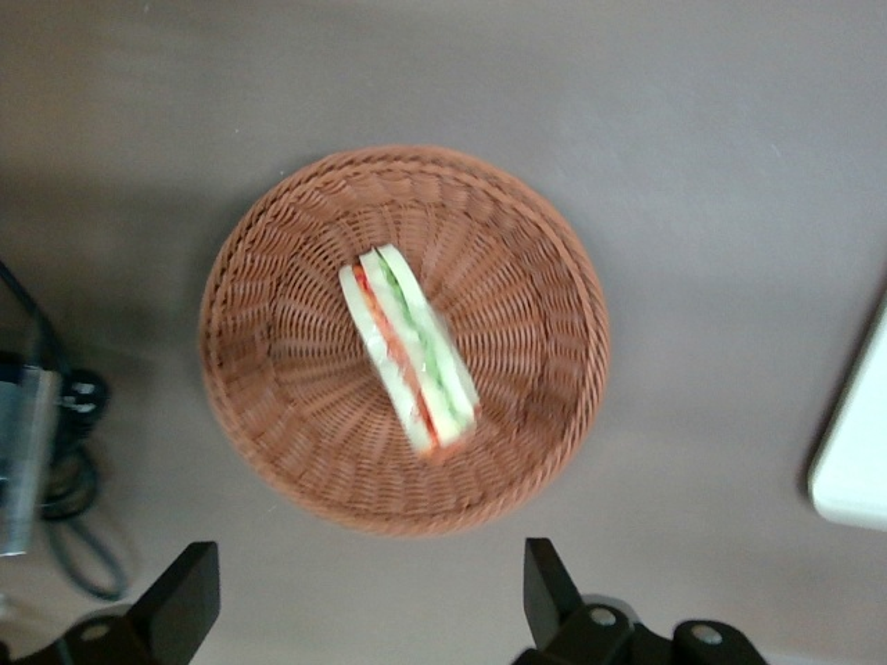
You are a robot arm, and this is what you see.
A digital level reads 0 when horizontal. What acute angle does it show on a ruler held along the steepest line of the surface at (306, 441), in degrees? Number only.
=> 51
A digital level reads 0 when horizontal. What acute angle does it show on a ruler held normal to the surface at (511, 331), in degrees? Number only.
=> 87
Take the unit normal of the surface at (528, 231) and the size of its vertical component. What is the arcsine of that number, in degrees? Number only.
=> 35
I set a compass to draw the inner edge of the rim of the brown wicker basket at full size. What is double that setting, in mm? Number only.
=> 273
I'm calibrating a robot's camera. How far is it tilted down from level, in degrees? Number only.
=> 75
